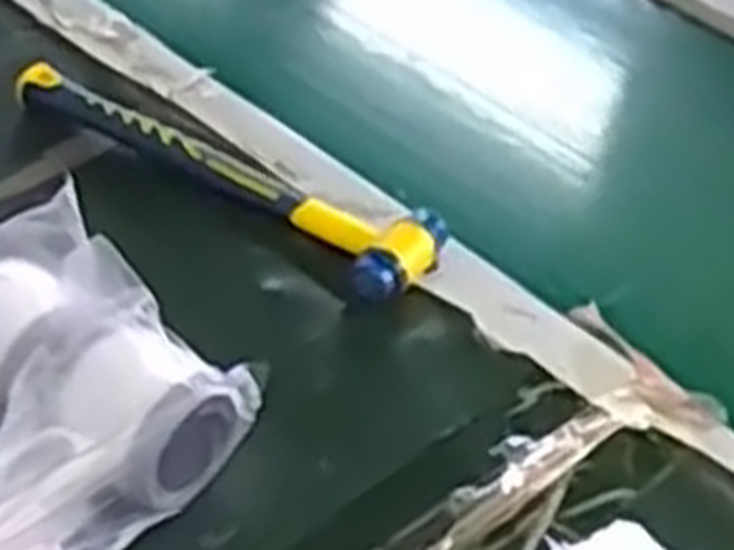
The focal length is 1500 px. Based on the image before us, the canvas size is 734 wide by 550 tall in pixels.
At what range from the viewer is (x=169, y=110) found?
806 millimetres

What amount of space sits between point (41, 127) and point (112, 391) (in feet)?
0.826

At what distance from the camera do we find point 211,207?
28.85 inches

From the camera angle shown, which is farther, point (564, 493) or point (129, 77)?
point (129, 77)

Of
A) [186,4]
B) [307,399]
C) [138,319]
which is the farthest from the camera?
[186,4]

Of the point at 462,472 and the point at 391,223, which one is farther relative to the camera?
the point at 391,223

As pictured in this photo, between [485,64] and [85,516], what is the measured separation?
2.037 m

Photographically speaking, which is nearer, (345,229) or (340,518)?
(340,518)

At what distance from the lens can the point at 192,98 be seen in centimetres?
82.4

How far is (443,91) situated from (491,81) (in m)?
0.082

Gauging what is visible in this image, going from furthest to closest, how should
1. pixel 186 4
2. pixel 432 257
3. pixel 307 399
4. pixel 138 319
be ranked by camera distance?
pixel 186 4
pixel 432 257
pixel 307 399
pixel 138 319

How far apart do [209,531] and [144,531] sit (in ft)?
0.088

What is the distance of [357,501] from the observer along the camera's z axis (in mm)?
615

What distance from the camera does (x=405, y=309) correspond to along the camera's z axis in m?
0.714

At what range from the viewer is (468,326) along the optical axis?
701 millimetres

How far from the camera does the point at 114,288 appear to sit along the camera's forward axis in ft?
1.887

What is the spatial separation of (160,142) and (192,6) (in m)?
1.754

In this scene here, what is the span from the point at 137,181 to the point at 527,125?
6.016ft

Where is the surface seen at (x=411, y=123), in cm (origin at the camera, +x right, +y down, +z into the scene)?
(7.4, -25.8, 258.2)

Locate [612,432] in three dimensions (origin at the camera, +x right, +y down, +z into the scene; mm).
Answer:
(103, 67, 647)

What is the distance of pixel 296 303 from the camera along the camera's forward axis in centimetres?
69.4

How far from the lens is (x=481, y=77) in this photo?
2525mm

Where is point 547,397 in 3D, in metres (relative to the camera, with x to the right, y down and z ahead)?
(0.079, 0.054, 0.670)
